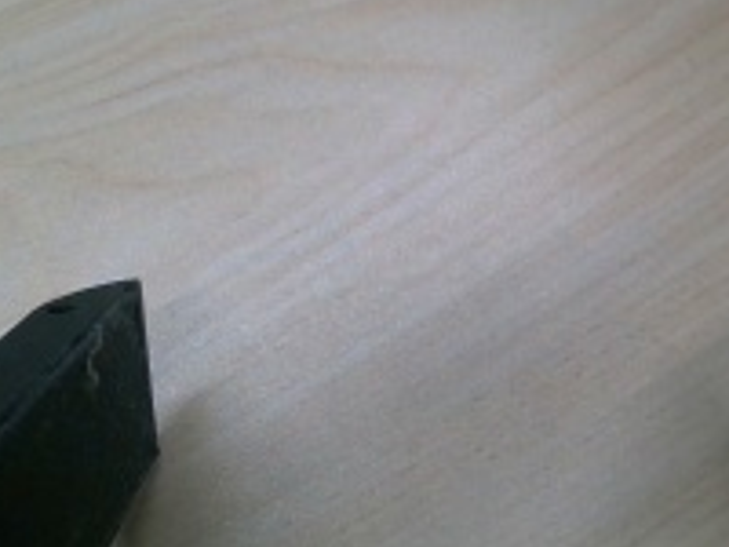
Q1. 200 millimeters — is the surface at (705, 264) closer than that to the camera? Yes or no?
A1. yes

Q2. Which is the more faraway one, the surface at (100, 169) or the surface at (512, 388)?
A2. the surface at (100, 169)

Q3. distance from camera to the surface at (639, 49)?
A3. 132 millimeters

Q4. Give the 3D distance separating the surface at (373, 333) and the surface at (154, 191).
A4. 41 millimeters

Q5. Between the surface at (100, 169) and the surface at (512, 388), how far is it?
A5. 71 millimeters

